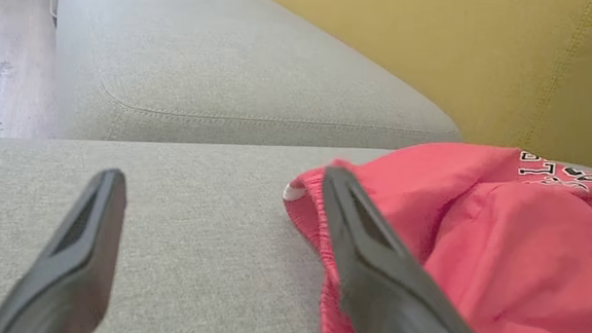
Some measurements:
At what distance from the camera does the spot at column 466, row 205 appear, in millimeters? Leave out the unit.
302

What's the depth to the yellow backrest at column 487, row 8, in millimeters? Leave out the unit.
828

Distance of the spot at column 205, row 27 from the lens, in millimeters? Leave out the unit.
804

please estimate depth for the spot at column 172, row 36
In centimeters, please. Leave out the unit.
72.4

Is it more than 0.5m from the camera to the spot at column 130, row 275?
No

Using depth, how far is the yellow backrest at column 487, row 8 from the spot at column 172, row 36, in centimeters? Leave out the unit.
49.6

